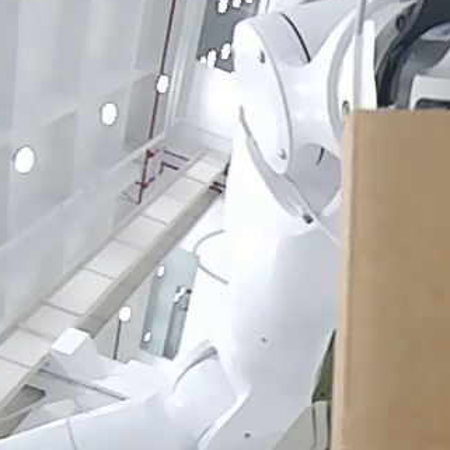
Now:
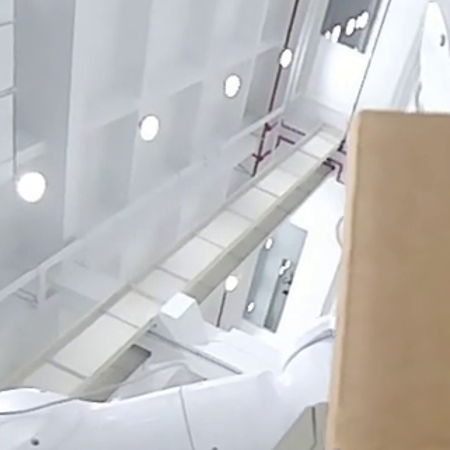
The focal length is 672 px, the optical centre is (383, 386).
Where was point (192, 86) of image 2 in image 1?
[67, 116]
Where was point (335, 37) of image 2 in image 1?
[211, 61]
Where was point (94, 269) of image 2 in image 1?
out of view
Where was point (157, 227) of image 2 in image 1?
[41, 263]
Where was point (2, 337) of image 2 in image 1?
out of view
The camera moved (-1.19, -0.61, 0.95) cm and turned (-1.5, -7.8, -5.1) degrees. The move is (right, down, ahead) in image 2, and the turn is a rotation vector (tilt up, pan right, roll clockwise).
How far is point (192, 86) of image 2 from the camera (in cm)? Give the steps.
In image 1: (67, 116)
Lens distortion: too large to triangulate
Depth by eye ≈ 586.2 cm
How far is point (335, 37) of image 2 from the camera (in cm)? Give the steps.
In image 1: (211, 61)
Lens distortion: small
Without the rotation = (211, 61) rotated by (1.5, 7.8, 5.1) degrees = (334, 37)
Shift in x = 334 − 335 = -1 px, too small to triangulate
Depth by eye ≈ 635.3 cm
